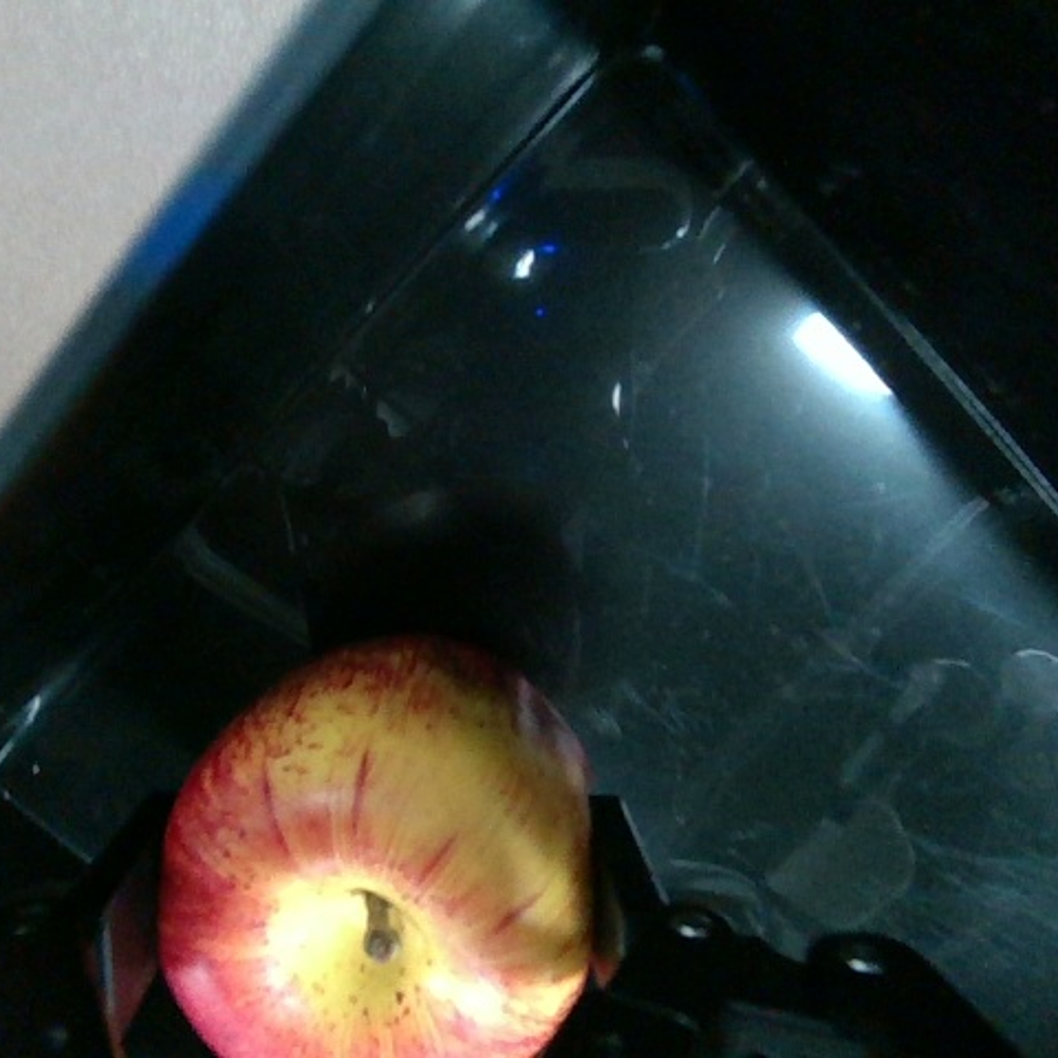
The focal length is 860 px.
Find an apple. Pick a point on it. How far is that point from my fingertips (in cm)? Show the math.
Where the fingertips would meet: pixel (383, 861), depth ≈ 16.4 cm
Apple: pixel (375, 862), depth ≈ 12.1 cm
Ahead = object depth − fingertip depth = 12.1 − 16.4 = -4.3 cm
Right of the fingertips ≈ 0.2 cm
Down from the fingertips ≈ -1.6 cm
Distance = √(ahead² + right² + down²) = √((-4.3)² + 0.2² + (-1.6)²) = 4.6 cm
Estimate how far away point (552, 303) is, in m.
0.16
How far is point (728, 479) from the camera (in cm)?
16.3
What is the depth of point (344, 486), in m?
0.17
